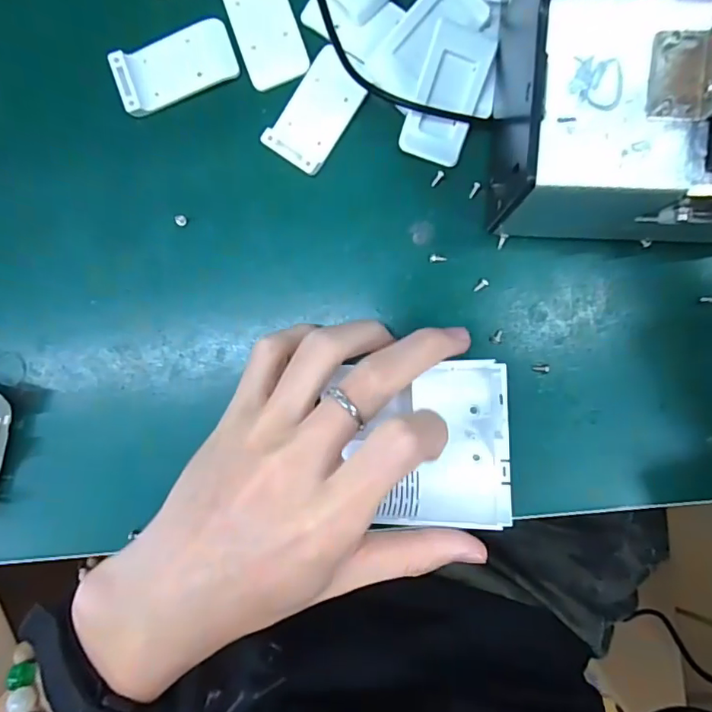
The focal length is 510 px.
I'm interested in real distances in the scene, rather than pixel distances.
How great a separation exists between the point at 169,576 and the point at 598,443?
0.187 meters

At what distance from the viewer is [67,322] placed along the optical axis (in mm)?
251

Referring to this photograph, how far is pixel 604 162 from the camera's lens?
6.01 inches

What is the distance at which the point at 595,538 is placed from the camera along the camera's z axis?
38.1 centimetres

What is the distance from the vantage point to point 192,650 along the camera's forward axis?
193 mm

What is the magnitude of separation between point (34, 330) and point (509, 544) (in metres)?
0.347

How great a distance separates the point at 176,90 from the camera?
0.240 metres

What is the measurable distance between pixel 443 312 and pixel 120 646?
0.188 m

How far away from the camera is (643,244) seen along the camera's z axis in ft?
0.740

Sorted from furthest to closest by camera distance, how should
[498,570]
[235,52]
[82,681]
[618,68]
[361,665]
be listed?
1. [498,570]
2. [361,665]
3. [235,52]
4. [82,681]
5. [618,68]

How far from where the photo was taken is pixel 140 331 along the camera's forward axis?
0.809 ft

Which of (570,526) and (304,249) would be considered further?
(570,526)

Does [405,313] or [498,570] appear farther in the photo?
[498,570]

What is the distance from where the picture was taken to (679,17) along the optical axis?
14.6 cm

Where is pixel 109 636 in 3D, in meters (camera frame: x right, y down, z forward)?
(-0.094, 0.107, 0.195)

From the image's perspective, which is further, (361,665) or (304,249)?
(361,665)

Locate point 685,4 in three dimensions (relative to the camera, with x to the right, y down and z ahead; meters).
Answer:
(0.094, -0.100, 0.146)

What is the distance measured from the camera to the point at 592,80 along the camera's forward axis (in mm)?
151

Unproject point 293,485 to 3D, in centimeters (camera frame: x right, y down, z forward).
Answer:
(-2.1, 4.4, 17.5)

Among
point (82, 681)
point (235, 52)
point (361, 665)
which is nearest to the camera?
point (82, 681)

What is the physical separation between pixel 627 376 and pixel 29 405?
0.286 metres

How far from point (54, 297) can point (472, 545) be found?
0.739 ft

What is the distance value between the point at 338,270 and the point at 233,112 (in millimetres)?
90
